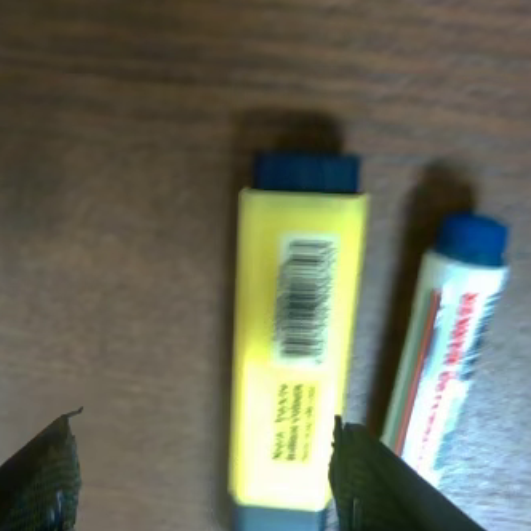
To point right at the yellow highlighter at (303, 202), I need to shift 0.7 inches right and 1.5 inches up.
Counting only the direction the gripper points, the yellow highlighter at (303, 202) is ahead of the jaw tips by 1.1 inches.
